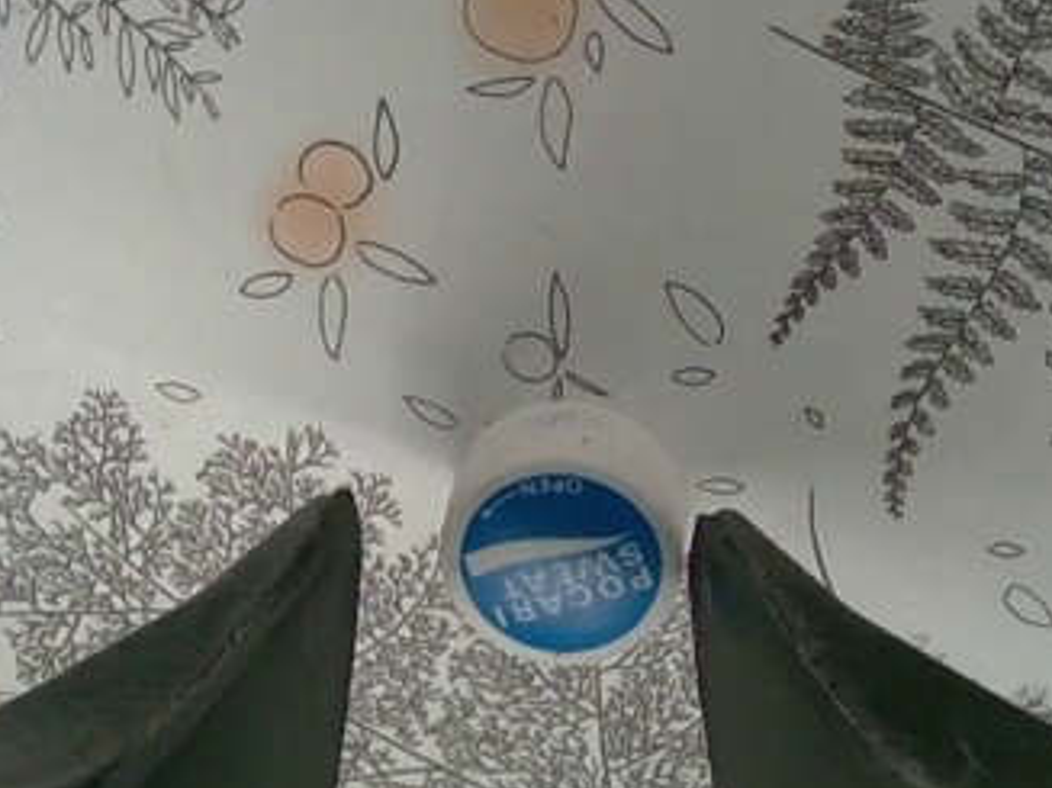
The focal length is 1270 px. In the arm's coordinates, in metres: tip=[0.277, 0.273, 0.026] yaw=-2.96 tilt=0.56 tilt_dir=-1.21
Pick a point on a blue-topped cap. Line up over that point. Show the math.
Blue-topped cap: pixel (558, 567)
Spot straight below the gripper: (522, 527)
Offset right in the picture ≈ 0.005 m
Offset up in the picture ≈ 0.002 m
Picture right, in the arm's axes = (cos(yaw), sin(yaw)) = (cos(-2.96), sin(-2.96)) = (-0.984, -0.181)
Picture up, in the arm's axes = (-sin(yaw), cos(yaw)) = (0.181, -0.984)
Move = offset right × picture right + offset up × picture up = 0.005 × (-0.984, -0.181) + 0.002 × (0.181, -0.984) = (-0.005, -0.003) m
New position = tip + move = (0.277, 0.273) + (-0.005, -0.003) = (0.272, 0.270) m
Distance to move = √((-0.005)² + (-0.003)²) = 0.006 m
Lined up already (within 0.02 m)? 0.006 < 0.02, so yes
